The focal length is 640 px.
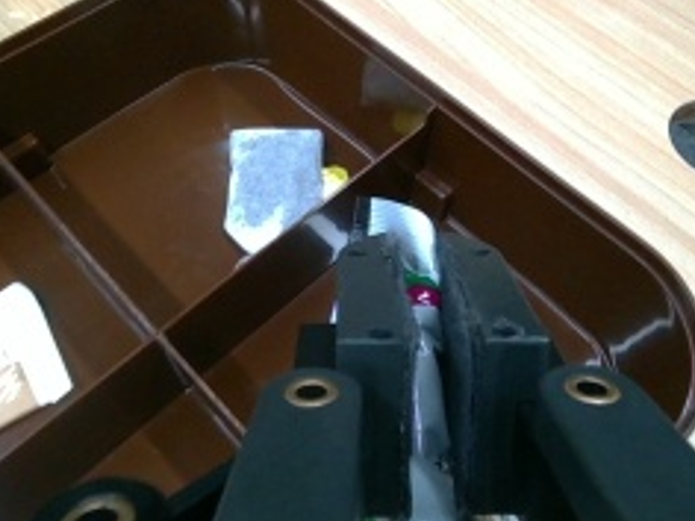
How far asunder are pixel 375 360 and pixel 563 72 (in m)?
0.285

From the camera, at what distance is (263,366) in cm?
23.7

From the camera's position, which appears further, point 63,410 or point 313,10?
point 313,10

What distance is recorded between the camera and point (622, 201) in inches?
11.07

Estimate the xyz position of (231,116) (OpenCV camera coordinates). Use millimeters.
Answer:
(-53, -66, 290)

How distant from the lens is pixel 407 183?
254 millimetres

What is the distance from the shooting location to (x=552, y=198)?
0.696 feet

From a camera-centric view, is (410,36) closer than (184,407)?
No

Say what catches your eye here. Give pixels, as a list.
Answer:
- packet [422, 322]

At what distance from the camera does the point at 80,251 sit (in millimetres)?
218

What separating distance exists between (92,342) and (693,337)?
0.203 meters

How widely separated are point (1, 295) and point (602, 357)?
22.6 cm

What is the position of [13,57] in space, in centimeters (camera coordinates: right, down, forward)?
(-12.3, -7.5, 23.5)

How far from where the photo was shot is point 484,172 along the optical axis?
231 millimetres

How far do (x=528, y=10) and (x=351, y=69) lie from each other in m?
0.139

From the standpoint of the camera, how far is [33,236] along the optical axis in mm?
260

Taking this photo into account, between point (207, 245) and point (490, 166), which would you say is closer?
point (490, 166)

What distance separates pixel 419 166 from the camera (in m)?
0.252
